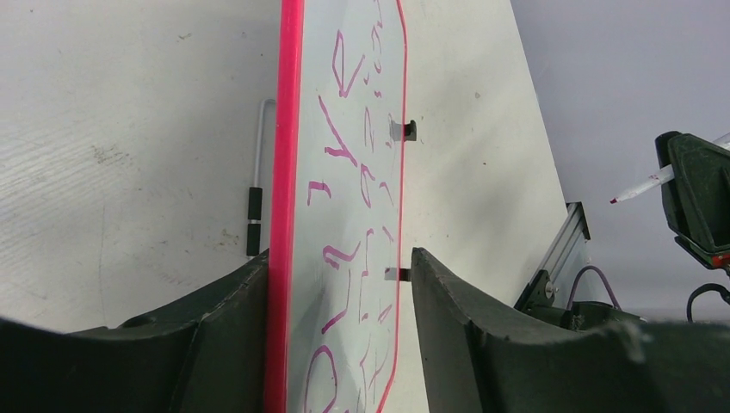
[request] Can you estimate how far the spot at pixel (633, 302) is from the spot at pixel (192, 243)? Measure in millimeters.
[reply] 910 mm
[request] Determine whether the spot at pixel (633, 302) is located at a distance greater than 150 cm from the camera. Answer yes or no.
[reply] No
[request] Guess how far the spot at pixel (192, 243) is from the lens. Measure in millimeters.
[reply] 270 mm
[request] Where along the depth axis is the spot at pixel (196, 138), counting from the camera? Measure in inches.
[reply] 11 in
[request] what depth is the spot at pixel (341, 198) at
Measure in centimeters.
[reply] 17 cm
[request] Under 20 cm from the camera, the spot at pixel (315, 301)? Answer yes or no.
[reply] Yes
